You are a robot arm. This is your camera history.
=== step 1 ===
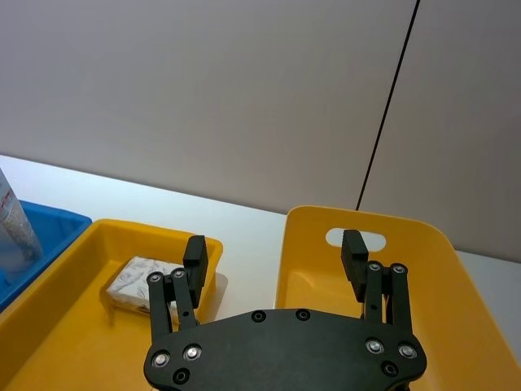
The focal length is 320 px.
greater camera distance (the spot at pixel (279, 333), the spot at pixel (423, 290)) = spot at pixel (423, 290)
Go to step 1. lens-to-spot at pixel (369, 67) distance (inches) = 15.5
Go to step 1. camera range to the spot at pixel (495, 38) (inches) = 13.7
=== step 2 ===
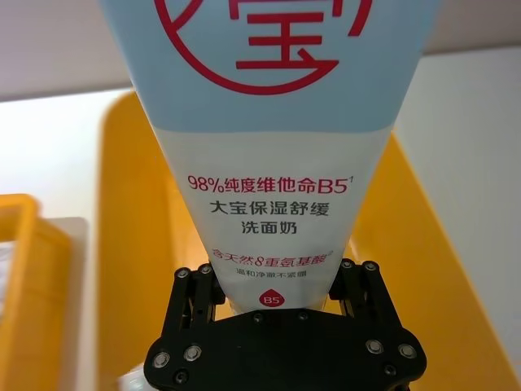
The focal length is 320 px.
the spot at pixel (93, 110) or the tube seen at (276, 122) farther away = spot at pixel (93, 110)
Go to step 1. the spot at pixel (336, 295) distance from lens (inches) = 17.1
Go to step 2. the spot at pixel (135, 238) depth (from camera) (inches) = 9.1
